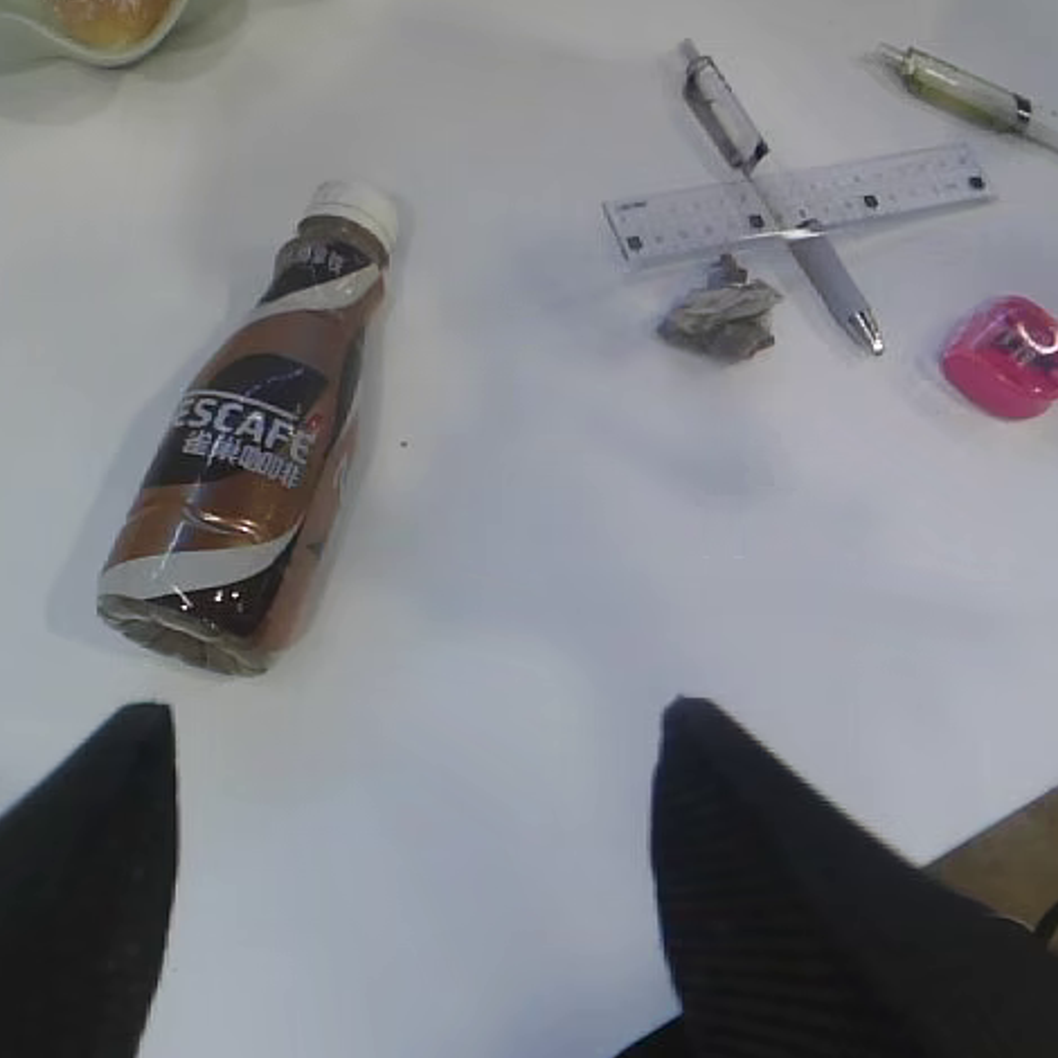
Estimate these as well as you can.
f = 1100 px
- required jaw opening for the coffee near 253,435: 5.5cm
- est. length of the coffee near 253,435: 16.8cm
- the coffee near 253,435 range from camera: 31.9cm
